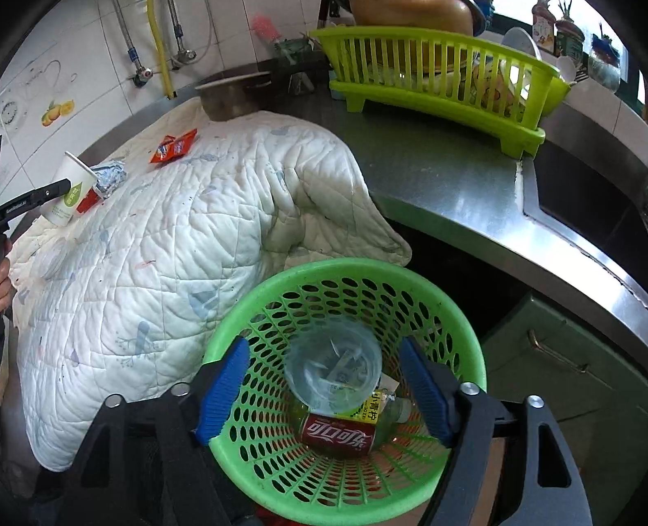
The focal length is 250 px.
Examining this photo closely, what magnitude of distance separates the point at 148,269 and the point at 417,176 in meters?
0.311

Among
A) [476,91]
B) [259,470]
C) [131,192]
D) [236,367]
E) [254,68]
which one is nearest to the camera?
[236,367]

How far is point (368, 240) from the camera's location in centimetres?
32.1

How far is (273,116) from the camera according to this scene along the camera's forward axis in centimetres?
44.7

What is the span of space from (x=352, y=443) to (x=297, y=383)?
0.126 metres

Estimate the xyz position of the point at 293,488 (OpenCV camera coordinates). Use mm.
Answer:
(-29, 211, 164)

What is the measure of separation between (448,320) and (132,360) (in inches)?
13.04

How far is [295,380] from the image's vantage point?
324 mm

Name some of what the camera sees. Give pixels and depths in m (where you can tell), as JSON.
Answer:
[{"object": "green mesh basket", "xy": [249, 470]}, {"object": "green bottle", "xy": [385, 413], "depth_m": 0.325}, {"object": "red cola can", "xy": [338, 438], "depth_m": 0.303}, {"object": "sink", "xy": [589, 193]}, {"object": "clear plastic cup", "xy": [331, 372]}, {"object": "steel counter", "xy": [446, 172], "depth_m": 0.271}]

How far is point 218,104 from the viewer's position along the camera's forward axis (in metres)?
0.451

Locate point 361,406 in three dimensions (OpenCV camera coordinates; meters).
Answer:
(0.052, 0.196, 0.303)

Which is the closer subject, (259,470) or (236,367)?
(236,367)

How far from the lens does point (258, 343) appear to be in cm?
28.4

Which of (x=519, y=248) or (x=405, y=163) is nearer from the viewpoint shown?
(x=519, y=248)

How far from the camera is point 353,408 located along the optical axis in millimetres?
298

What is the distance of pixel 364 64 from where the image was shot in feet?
1.065

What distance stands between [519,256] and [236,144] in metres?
0.418

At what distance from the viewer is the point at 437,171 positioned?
27.2 cm
